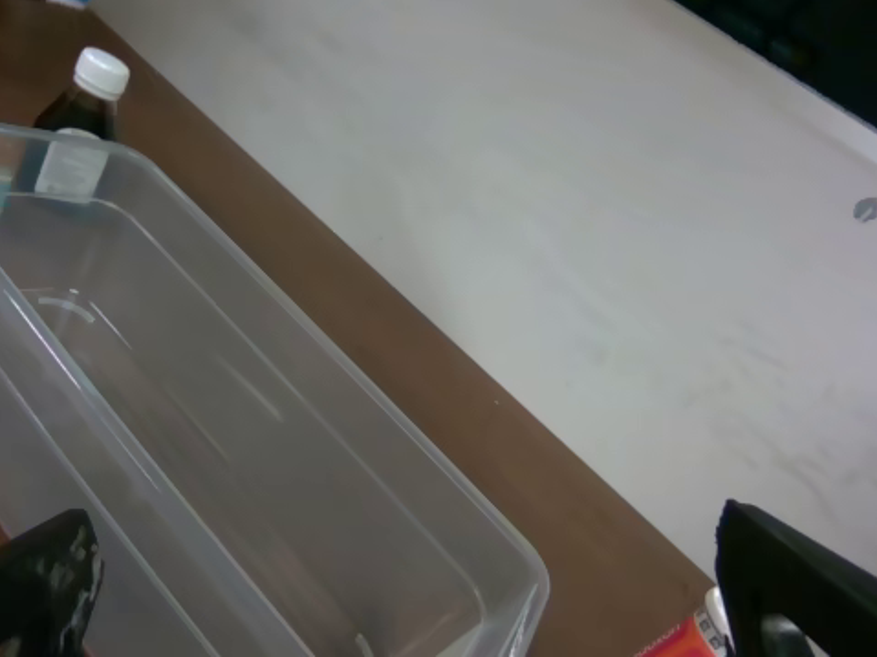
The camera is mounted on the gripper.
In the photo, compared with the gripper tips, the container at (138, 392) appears higher.
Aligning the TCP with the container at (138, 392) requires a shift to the left.
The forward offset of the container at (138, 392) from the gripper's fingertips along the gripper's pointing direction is 21.6 cm.
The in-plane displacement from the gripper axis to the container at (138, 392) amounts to 14.2 cm to the left and 10.3 cm down.
